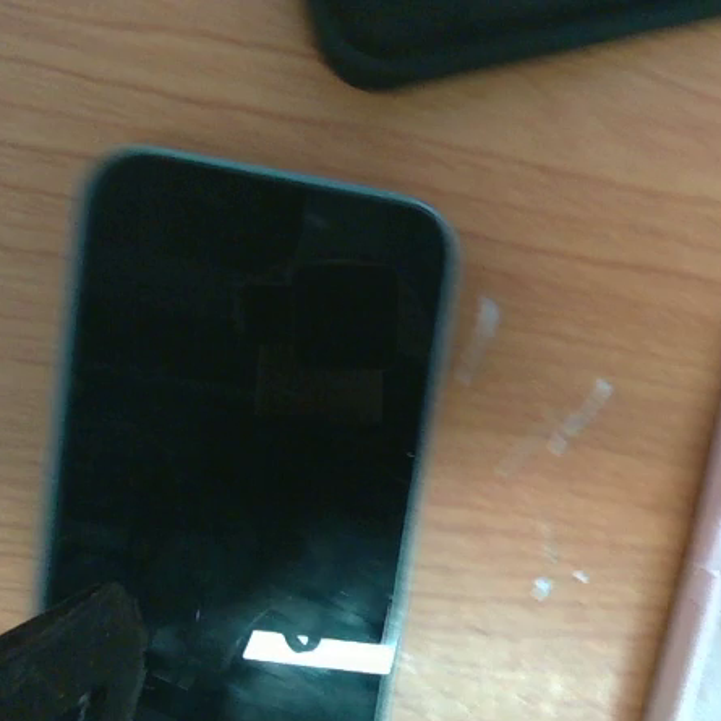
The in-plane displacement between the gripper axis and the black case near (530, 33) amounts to 1.8 cm right and 8.4 cm up.
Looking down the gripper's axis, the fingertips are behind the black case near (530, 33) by 7.3 cm.
